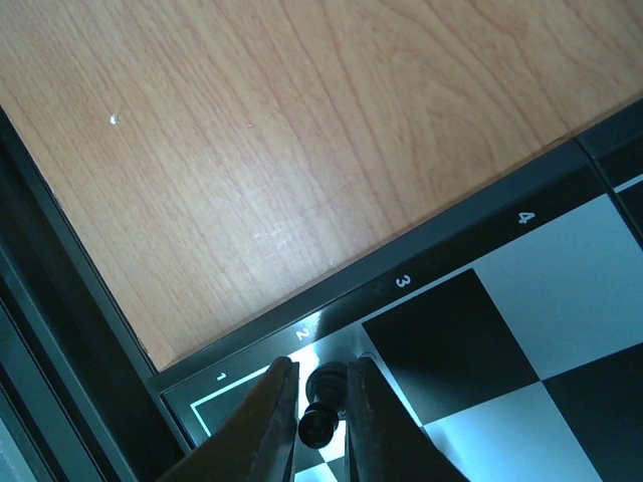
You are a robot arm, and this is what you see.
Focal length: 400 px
Q1. Find the depth of point (303,340).
A1. 11.0 cm

Q2. Find the depth of point (246,121).
A2. 12.2 cm

Q3. Find the depth of point (163,331).
A3. 14.4 cm

Q4. Find the depth of point (351,41).
A4. 10.9 cm

